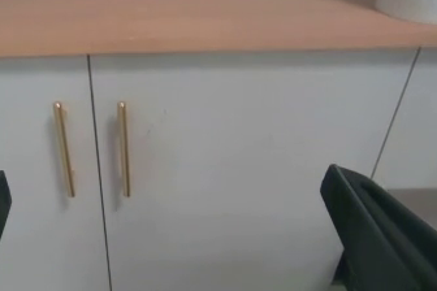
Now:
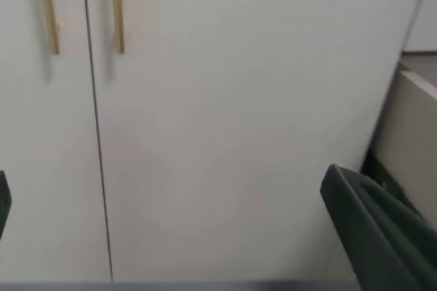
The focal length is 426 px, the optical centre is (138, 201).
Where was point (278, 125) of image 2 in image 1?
[264, 240]
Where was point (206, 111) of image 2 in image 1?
[200, 231]
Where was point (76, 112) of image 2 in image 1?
[87, 232]
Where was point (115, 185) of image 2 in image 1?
[121, 283]
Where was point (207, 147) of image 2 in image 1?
[201, 256]
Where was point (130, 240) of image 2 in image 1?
out of view
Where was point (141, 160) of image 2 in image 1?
[144, 266]
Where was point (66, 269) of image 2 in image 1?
out of view
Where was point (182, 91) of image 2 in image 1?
[180, 217]
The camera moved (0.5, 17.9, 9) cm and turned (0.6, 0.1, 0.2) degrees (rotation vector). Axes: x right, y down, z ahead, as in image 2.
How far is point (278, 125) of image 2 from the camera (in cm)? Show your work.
Match in image 1: (264, 240)
Lens distortion: small
Corrected for the turn = (264, 240) rotated by (-0.6, -0.1, -0.2) degrees = (263, 244)
Disparity in y = 244 − 125 = 119 px
Pixels from centre = 244 − 201 = 43 px
Depth = (focal length × move down − pixels from centre × move ahead) ÷ disparity = (426 × 17.9 − 43 × 9) ÷ 119 = (7625.4 − 387) ÷ 119 = 7238.4 ÷ 119 = 60.8 cm
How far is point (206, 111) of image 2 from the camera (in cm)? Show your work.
Match in image 1: (200, 231)
Lens distortion: small
Corrected for the turn = (200, 231) rotated by (-0.6, -0.1, -0.2) degrees = (199, 235)
Disparity in y = 235 − 111 = 124 px
Pixels from centre = 235 − 201 = 34 px
Depth = (focal length × move down − pixels from centre × move ahead) ÷ disparity = (426 × 17.9 − 34 × 9) ÷ 124 = (7625.4 − 306) ÷ 124 = 7319.4 ÷ 124 = 59.0 cm
